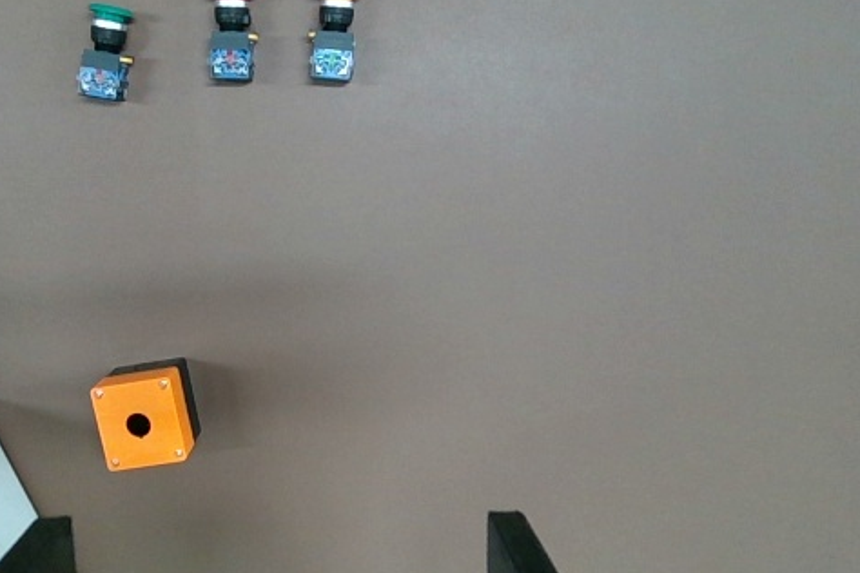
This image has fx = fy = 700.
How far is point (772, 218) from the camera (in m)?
0.623
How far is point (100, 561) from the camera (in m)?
0.705
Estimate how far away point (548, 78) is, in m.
0.611
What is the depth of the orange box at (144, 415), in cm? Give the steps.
Actual size ≈ 8.6 cm
Edges: (96, 425), (194, 406)
Size in the image = √((194 − 96)² + (425 − 406)²) = 100 px
Distance from the camera = focal length × actual size / size in the image = 700 × 8.6 / 100 = 60.2 cm
